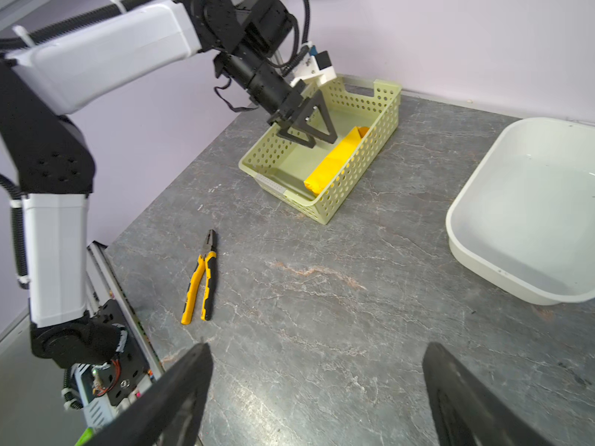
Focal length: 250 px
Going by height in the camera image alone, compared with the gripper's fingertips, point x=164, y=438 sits lower.
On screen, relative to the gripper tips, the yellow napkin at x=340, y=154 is higher.
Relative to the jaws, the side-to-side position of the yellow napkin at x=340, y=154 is 2.2 in right.
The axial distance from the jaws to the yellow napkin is 17.3 in.
